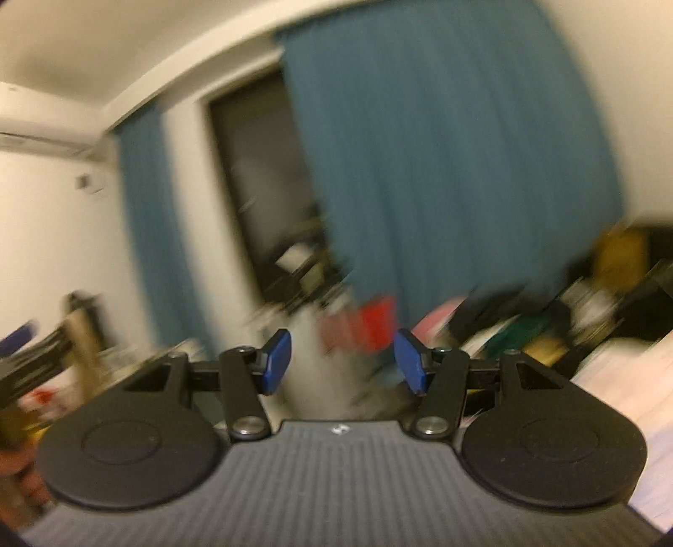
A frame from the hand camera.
> Answer this for the image: point 188,295 closer to the camera than point 417,306? Reply YES or NO.
NO.
> Who's closer to the camera, point 284,87 or point 483,96? Answer in a sentence.
Point 483,96 is closer.
> Point 362,137 or point 205,89: which one is farther away from the camera? Tell me briefly.
Point 205,89.
